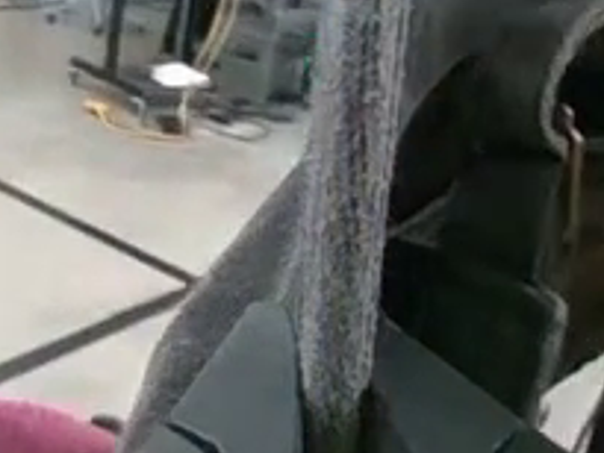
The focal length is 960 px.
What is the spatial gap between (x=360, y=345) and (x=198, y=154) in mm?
4280

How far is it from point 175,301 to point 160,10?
259.1 cm

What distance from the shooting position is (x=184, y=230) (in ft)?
11.57

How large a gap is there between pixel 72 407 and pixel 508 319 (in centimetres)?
238.6

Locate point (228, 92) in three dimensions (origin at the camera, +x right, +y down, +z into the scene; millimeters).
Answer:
(-395, -704, 4961)

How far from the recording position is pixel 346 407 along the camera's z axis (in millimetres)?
86

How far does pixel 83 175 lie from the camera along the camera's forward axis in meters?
3.82

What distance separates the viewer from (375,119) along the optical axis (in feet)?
0.27

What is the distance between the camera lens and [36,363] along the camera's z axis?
8.317 ft

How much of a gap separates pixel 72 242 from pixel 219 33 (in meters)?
1.99

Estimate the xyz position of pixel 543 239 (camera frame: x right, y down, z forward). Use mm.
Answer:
(32, 2, 130)

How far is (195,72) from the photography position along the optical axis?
4770 mm

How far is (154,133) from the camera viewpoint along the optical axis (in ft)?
14.65

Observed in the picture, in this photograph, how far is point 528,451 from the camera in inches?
2.87

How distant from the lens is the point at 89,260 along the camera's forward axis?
3.17m

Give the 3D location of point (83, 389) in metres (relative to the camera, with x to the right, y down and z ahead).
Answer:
(-0.574, 0.426, 2.482)

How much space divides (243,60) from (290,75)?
0.29 m
